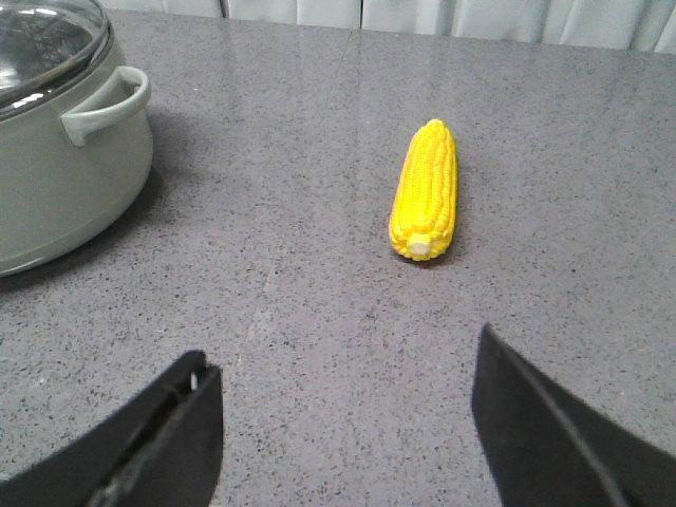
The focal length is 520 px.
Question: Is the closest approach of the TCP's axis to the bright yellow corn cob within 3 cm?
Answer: No

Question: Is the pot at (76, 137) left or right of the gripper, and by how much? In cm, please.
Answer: 17.9 to the left

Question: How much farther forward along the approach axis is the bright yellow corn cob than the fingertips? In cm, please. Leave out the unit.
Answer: 27.9

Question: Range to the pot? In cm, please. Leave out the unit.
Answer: 35.4

